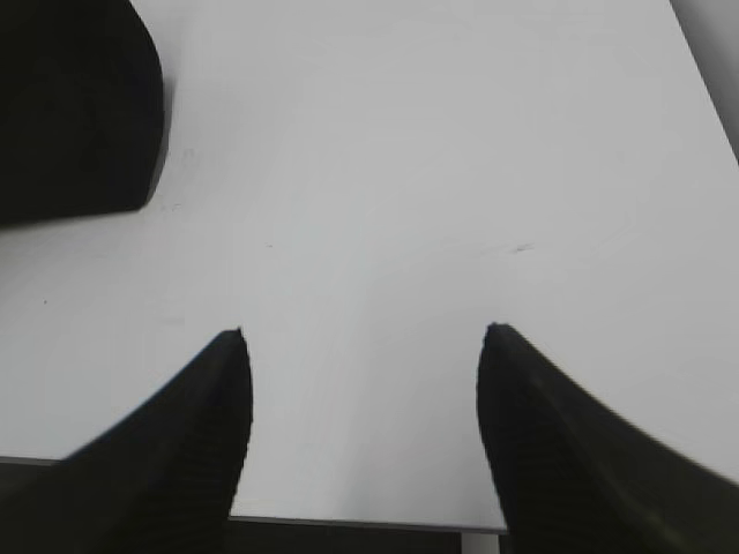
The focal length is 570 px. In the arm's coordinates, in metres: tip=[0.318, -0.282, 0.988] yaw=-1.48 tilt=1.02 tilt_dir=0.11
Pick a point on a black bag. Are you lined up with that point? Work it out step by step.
Black bag: pixel (69, 104)
Going straight down, the gripper lands at: (375, 534)
Gap right in the picture ≈ -0.182 m
Gap up in the picture ≈ 0.231 m
Picture right, in the arm's axes = (cos(yaw), sin(yaw)) = (cos(-1.48), sin(-1.48)) = (0.091, -0.996)
Picture up, in the arm's axes = (-sin(yaw), cos(yaw)) = (0.996, 0.091)
Move = gap right × picture right + gap up × picture up = -0.182 × (0.091, -0.996) + 0.231 × (0.996, 0.091) = (0.214, 0.202) m
Target = tip + move = (0.318, -0.282) + (0.214, 0.202) = (0.532, -0.080) m
Distance to move = √(0.214² + 0.202²) = 0.294 m
Lined up (within 0.02 m)? 0.294 ≥ 0.02, so no
